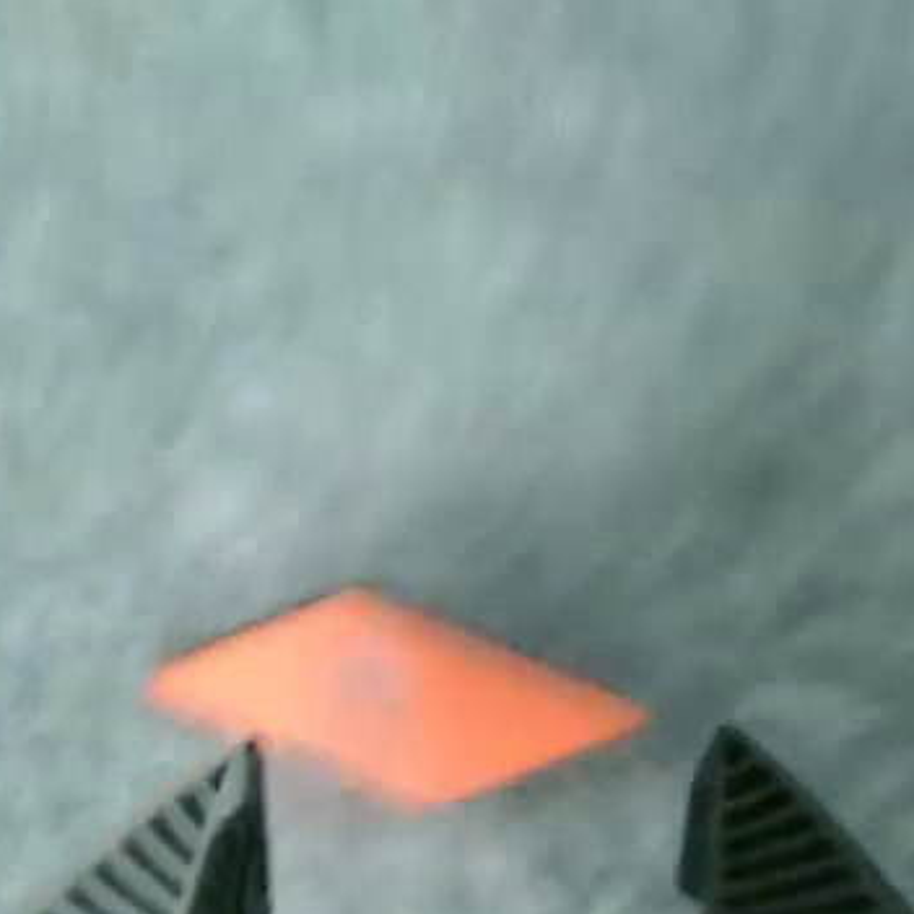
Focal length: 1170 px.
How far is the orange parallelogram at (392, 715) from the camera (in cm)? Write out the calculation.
True size: about 2.9 cm
Edges: (362, 790), (432, 617)
Apparent size = sqrt((432 - 362)^2 + (790 - 617)^2) = 187 px
Depth = focal length * true size / apparent size = 1170 * 2.9 / 187 = 18.1 cm
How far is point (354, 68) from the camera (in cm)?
18.8
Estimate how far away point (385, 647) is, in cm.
17.7
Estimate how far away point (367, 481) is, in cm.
18.3
